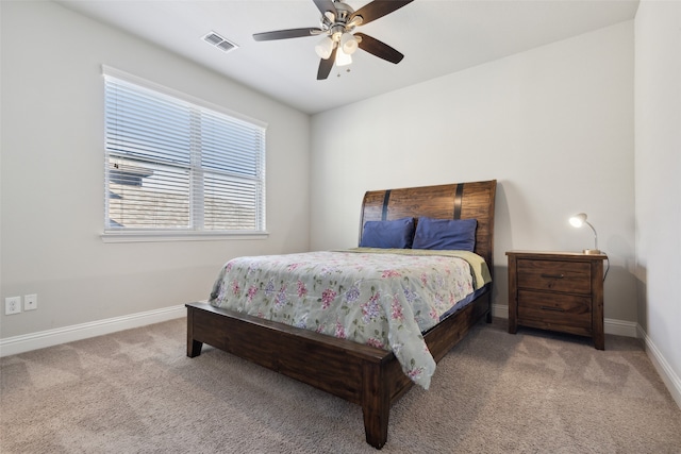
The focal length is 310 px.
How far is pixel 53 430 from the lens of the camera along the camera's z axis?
4.53ft

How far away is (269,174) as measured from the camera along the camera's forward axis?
4148mm

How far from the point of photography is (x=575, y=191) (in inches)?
110

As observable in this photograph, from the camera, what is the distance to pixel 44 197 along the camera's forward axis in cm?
235

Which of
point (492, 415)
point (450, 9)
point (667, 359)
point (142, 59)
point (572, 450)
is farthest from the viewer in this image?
point (142, 59)

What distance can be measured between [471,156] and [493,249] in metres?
1.03

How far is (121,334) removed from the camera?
2.63 metres

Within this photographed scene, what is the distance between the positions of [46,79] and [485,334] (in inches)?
161

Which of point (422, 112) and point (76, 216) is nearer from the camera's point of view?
point (76, 216)

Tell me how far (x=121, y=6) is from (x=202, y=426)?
3.10m

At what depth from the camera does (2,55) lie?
2172mm

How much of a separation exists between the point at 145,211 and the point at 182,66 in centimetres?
157

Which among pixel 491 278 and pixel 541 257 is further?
pixel 491 278

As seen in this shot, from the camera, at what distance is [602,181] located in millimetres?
2682

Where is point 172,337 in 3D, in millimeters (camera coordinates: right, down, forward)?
(-1398, 923, 2555)

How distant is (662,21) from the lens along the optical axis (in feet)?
6.06

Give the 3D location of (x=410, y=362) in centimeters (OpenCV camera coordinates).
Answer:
(29, 57, 129)

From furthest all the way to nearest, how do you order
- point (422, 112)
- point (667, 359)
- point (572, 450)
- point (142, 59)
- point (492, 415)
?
point (422, 112), point (142, 59), point (667, 359), point (492, 415), point (572, 450)

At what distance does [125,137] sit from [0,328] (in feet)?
5.62

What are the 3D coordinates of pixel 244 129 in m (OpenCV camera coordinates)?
(-1.21, -1.23, 3.86)

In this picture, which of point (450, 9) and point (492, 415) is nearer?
point (492, 415)

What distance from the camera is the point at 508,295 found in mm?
2885

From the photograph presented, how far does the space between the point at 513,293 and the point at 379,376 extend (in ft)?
6.10
